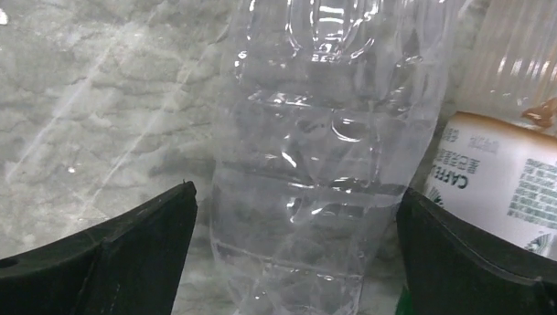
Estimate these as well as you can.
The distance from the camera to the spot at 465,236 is 9.0 cm.
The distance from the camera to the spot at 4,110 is 15.4 cm.
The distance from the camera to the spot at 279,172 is 14.9 cm.
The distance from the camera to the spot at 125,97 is 15.8 cm.
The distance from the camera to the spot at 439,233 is 9.5 cm.
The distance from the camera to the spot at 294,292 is 16.1 cm.
